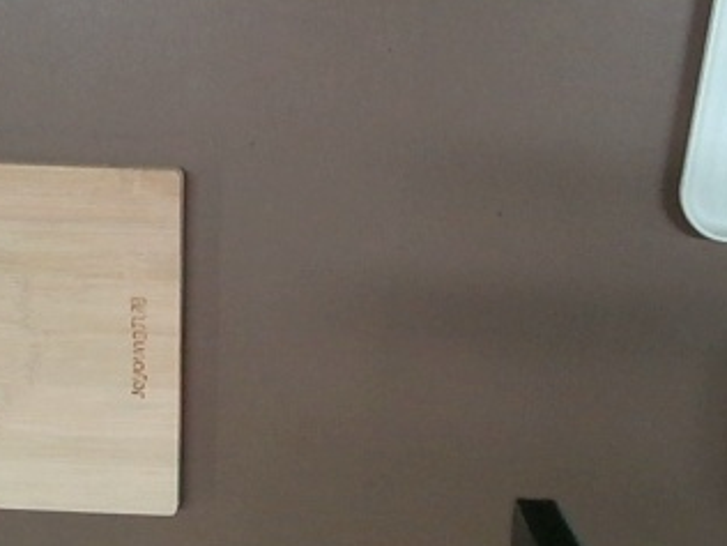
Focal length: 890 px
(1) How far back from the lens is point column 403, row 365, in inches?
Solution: About 24.1 inches from the camera.
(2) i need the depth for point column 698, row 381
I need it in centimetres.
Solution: The depth is 63.0 centimetres.
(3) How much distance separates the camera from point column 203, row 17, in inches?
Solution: About 21.5 inches from the camera.
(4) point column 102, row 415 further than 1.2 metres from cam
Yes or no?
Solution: No
